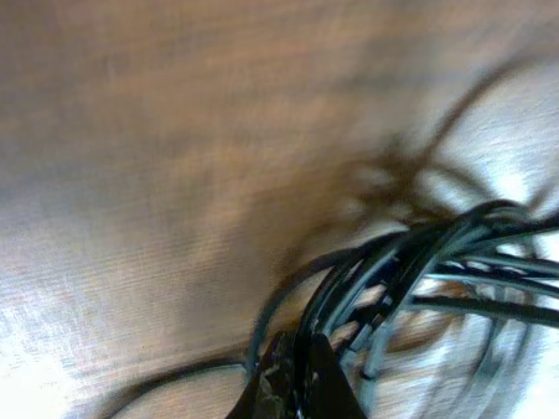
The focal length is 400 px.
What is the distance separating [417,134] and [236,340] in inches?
3.48

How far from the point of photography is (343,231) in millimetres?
126

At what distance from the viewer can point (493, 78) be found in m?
0.113

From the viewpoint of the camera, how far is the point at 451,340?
0.486ft

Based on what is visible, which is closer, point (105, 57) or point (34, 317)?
point (105, 57)

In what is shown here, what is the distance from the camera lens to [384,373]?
0.150 meters

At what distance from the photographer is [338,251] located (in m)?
0.128

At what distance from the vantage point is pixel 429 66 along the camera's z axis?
4.34 inches

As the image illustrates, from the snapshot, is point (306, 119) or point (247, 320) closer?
point (306, 119)

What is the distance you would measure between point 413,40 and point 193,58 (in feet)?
0.193

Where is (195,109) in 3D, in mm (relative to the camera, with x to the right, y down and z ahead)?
(-22, -26, 109)

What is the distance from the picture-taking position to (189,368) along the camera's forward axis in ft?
0.454

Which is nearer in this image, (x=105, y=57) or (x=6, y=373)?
(x=105, y=57)

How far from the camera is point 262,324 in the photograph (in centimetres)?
13.5

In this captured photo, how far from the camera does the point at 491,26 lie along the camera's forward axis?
4.26 inches

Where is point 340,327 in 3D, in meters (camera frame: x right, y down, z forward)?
(0.020, 0.039, 0.129)

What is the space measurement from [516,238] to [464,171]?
0.102ft

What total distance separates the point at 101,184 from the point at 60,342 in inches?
2.16

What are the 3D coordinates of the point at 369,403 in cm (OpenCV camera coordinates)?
(3.6, 7.6, 15.5)

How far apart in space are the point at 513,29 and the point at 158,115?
0.102 m

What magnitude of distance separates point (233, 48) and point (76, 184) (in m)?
0.056
